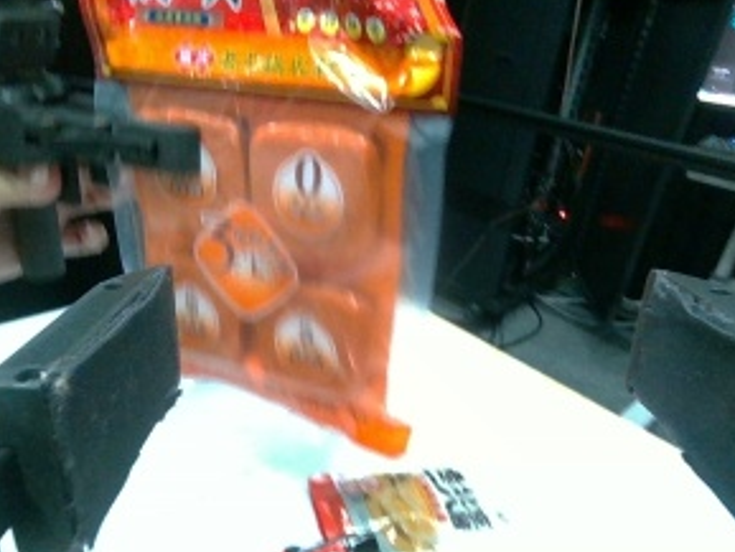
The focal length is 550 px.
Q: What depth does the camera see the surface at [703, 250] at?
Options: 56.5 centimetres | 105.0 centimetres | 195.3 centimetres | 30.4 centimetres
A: 195.3 centimetres
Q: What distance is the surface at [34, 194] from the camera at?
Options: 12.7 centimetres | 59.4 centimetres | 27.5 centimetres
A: 27.5 centimetres
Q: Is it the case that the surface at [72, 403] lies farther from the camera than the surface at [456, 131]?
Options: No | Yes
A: No
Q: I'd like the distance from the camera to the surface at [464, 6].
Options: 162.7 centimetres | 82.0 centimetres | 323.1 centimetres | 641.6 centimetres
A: 162.7 centimetres
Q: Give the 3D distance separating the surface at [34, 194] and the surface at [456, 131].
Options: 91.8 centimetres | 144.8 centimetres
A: 144.8 centimetres
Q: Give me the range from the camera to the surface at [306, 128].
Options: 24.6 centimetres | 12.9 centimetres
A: 24.6 centimetres
